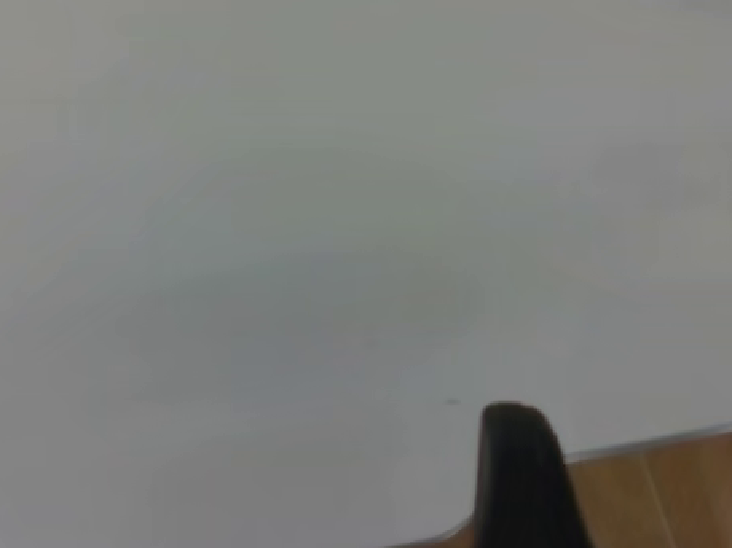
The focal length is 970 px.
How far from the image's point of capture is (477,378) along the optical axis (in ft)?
1.64

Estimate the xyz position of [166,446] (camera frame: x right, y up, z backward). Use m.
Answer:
(-0.098, -0.085, -0.483)

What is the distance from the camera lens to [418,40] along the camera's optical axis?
58.2 cm

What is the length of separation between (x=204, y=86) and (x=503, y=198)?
0.609ft

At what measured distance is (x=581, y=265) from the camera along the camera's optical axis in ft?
1.72

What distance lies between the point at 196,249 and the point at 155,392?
0.08 meters

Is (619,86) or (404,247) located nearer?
(404,247)

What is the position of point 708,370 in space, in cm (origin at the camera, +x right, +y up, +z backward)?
(17.3, -4.9, -50.1)

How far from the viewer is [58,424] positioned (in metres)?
0.49

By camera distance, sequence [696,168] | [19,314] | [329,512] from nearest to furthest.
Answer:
[329,512] < [19,314] < [696,168]

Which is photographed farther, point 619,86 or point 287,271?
point 619,86

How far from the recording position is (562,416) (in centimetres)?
49.1

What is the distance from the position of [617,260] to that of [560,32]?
15.1cm

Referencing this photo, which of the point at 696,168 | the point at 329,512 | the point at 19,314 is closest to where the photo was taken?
the point at 329,512

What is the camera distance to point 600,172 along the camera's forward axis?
1.793ft

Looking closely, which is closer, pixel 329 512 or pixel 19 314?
pixel 329 512

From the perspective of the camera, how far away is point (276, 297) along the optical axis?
1.691 feet

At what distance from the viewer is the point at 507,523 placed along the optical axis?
0.322ft

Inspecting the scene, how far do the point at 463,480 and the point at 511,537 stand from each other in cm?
39.1

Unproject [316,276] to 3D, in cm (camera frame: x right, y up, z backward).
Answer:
(-2.6, -0.1, -52.1)

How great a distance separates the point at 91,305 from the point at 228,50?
17.6cm

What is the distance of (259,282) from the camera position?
0.52 metres

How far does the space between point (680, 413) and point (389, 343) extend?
0.15 m
